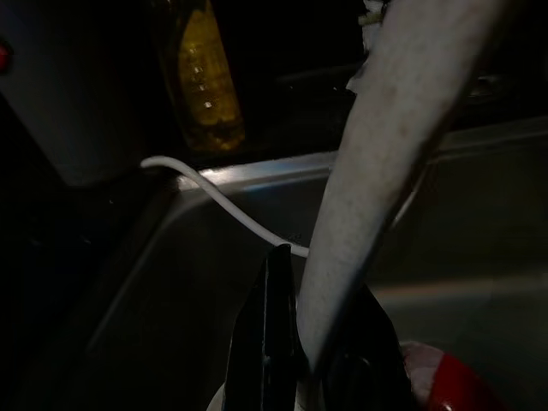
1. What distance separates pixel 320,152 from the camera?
About 39.5 cm.
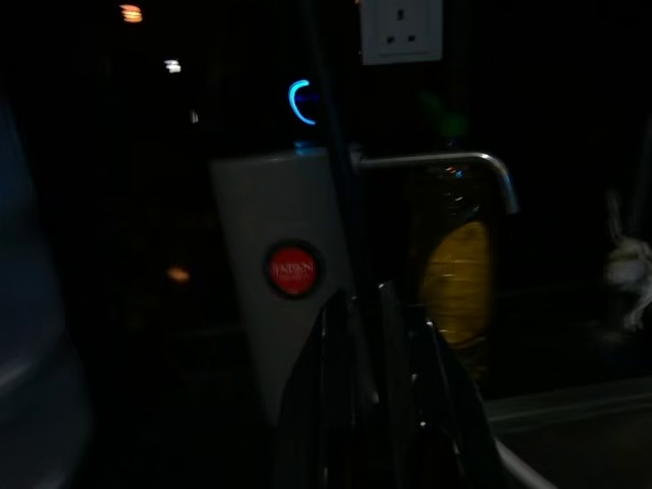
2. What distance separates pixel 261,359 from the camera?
About 34.5 cm.
